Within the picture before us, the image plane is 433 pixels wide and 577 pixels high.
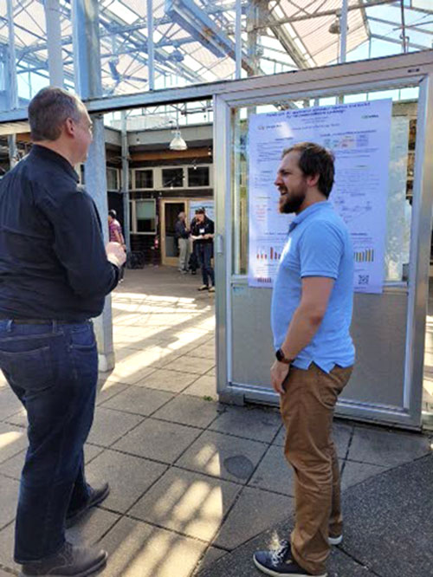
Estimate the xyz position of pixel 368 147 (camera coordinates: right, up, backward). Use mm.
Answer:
(974, 902, -2740)

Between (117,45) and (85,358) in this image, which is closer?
(85,358)

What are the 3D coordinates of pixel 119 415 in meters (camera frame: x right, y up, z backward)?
(-0.74, -0.96, -3.24)

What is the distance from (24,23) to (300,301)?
394 cm

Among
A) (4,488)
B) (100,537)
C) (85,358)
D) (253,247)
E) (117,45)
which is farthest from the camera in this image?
(117,45)

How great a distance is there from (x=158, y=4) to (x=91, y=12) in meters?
0.73

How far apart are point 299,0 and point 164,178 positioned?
1134 cm

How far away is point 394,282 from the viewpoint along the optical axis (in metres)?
2.84

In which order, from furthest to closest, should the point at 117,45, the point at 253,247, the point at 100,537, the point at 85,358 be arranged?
1. the point at 117,45
2. the point at 253,247
3. the point at 100,537
4. the point at 85,358

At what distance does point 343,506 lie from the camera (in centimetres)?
218

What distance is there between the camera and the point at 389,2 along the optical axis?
2789 millimetres

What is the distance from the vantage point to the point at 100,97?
357cm

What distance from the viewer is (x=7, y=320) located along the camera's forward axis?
5.32 ft

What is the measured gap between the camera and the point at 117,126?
1348 cm

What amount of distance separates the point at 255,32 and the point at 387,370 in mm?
2662

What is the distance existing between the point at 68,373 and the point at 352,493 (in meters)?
1.64

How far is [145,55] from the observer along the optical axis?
3.45 metres

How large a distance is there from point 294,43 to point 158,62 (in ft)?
3.98

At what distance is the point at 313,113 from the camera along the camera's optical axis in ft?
9.37

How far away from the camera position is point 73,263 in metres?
1.52

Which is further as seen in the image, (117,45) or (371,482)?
(117,45)

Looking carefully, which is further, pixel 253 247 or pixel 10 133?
pixel 10 133

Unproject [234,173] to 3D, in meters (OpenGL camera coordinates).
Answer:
(0.13, 0.85, -3.18)
